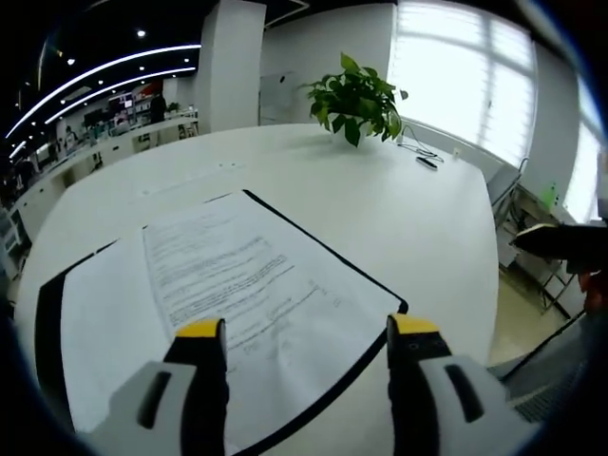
deeper object, the spot at pixel (234, 215) vs the printed page at (238, 275) - the spot at pixel (234, 215)
estimated depth of the spot at pixel (268, 70) - 2770 mm
the spot at pixel (400, 258) depth - 237 mm
direct distance the spot at pixel (364, 256)–the printed page at (238, 275) - 146 mm
line length the spot at pixel (234, 215) to the spot at pixel (400, 258) - 233 mm
the spot at pixel (414, 329) vs the spot at pixel (370, 243) nearer - the spot at pixel (414, 329)
